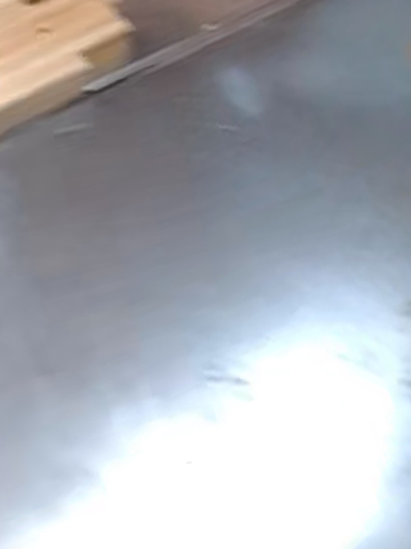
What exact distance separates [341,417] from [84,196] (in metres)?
0.242

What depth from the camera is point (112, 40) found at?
65.7 centimetres

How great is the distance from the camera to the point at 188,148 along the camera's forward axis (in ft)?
2.169

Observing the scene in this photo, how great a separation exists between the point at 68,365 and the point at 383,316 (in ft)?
0.741

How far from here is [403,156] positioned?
67.3cm

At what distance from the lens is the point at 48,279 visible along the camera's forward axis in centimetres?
61.8

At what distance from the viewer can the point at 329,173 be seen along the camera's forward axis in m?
0.667

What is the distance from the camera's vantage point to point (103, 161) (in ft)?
2.137

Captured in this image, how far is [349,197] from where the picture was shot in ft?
2.170

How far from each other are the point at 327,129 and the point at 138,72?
15.7cm

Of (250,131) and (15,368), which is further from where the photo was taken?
(250,131)

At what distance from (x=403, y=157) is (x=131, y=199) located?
21.5 centimetres

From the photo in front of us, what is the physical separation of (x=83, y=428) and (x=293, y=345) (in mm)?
156

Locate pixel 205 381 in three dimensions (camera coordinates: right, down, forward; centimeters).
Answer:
(0.0, 7.3, 61.4)

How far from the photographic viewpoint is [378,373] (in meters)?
0.624

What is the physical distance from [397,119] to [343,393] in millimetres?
221

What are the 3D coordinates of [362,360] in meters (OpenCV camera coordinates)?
(0.110, 0.059, 0.626)

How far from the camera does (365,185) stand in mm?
665

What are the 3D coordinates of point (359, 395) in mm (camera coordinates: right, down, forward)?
(107, 82, 620)
